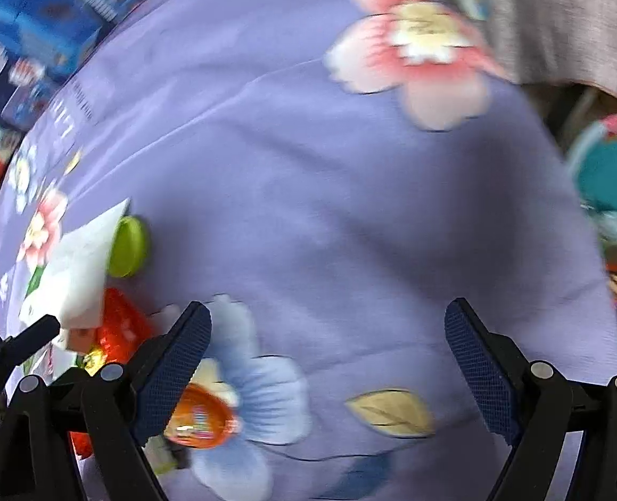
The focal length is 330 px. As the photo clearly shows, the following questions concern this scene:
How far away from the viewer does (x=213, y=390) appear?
21.7cm

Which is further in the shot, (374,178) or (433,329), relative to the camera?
(374,178)

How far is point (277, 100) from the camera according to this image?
0.783ft

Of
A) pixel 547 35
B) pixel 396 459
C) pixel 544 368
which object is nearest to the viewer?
pixel 544 368

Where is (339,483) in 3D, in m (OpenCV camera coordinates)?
(0.017, 0.149, 0.169)

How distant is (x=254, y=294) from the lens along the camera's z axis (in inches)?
8.50

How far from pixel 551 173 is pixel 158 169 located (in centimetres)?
31.7

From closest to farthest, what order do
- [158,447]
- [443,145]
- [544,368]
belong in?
1. [544,368]
2. [443,145]
3. [158,447]

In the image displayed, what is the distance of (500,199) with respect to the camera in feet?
0.535

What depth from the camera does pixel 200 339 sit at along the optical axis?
106mm

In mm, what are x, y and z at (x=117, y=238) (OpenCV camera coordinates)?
(-183, -7, 275)

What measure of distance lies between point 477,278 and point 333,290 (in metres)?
0.084

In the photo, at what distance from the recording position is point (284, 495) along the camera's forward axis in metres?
0.179

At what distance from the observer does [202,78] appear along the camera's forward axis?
27.9 cm

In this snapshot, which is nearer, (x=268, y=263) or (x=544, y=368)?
(x=544, y=368)

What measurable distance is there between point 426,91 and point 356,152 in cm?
6.5

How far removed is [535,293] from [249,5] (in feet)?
1.173

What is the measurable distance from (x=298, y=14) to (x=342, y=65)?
79 millimetres

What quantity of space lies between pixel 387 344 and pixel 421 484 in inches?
3.72

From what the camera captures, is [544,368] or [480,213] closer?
[544,368]

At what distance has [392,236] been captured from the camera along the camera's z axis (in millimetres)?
186

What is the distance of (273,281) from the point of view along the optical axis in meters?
0.212

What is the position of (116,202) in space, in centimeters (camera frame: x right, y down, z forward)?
(-20.2, -4.5, 29.9)
